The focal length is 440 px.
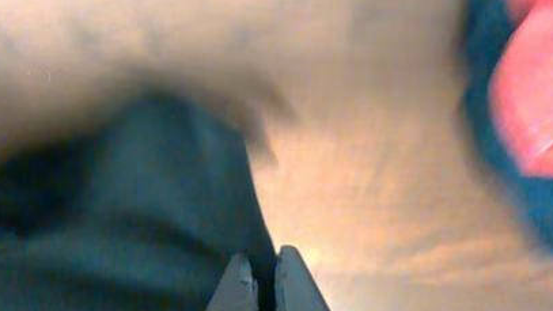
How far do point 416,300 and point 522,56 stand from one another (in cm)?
22.9

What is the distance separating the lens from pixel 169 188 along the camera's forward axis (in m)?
0.455

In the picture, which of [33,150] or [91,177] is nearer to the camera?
[91,177]

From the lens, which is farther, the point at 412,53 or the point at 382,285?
the point at 412,53

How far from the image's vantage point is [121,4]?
1.772ft

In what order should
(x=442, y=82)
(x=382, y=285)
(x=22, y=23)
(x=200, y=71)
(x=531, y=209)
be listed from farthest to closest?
(x=22, y=23)
(x=200, y=71)
(x=442, y=82)
(x=382, y=285)
(x=531, y=209)

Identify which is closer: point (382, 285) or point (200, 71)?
point (382, 285)

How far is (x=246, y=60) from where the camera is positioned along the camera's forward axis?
0.495 m

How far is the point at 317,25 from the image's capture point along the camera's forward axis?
1.613 feet

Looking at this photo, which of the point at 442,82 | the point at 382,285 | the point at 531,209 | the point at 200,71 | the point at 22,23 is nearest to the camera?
the point at 531,209

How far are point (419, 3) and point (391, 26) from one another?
4.1 centimetres

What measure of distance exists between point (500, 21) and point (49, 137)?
484 mm

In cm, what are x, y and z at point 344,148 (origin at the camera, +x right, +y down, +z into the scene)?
(6.9, -0.8, 45.5)

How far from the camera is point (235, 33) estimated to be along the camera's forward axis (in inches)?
19.88

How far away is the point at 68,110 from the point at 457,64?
44.2 centimetres

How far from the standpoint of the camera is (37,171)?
0.498 metres

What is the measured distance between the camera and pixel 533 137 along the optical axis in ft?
1.114

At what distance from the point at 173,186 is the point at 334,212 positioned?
0.166 m

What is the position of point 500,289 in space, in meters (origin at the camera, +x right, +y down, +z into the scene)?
(0.198, 0.118, 0.405)

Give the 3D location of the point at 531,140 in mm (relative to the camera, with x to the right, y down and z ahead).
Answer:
(195, -12, 341)

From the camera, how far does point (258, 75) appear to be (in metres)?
0.488

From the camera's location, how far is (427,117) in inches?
17.70

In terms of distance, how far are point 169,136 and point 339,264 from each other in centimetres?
22.0
